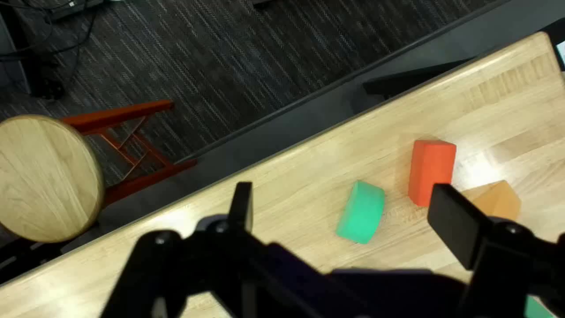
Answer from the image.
Please give distance of the orange wedge @ (498,201) from the stool @ (48,177). I need it in inches.
Answer:
Around 37.0 inches
which is deeper the stool @ (48,177) or the orange wedge @ (498,201)
Answer:
The stool
how long the red block @ (431,170) in real life
I need it in inches.
Answer:
Around 3.2 inches
